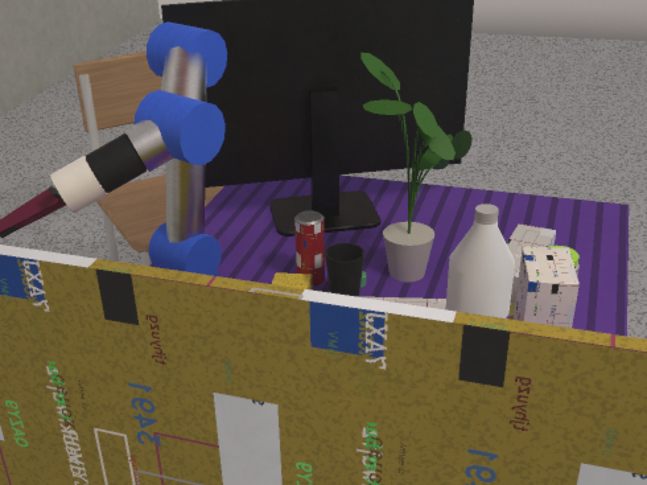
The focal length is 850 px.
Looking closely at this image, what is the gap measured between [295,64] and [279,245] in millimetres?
354

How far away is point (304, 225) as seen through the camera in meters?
1.505

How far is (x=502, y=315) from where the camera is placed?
46.37 inches

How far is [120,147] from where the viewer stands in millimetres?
1180

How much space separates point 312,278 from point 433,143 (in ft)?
1.120

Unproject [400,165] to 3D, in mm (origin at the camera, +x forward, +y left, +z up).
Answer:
(1805, -161, 160)

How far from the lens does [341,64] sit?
1.679 meters

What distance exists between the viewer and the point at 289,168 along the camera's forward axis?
1.761 metres

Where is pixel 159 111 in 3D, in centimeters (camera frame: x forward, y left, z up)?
(118.6, 23.0, 18.2)

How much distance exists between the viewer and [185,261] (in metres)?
1.445

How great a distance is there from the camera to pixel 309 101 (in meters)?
1.692

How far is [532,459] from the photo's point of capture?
84.1 centimetres

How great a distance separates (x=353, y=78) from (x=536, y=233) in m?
0.466

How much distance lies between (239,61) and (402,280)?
1.708 feet

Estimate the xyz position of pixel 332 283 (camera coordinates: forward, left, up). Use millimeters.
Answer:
(1474, -15, -71)

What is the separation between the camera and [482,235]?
1137mm
